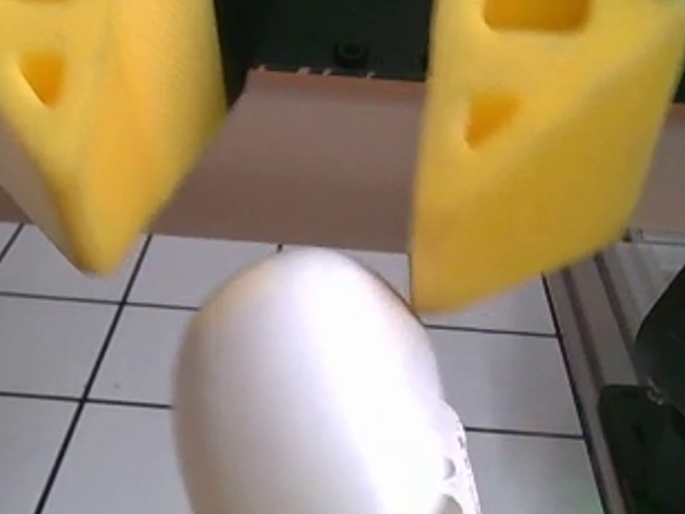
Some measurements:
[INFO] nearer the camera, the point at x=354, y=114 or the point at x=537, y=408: The point at x=537, y=408.
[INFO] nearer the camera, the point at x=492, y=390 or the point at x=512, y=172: The point at x=512, y=172.
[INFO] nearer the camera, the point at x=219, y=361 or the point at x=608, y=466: The point at x=219, y=361.
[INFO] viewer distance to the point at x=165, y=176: 11.4 cm.
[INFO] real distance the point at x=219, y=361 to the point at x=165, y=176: 5.1 cm.
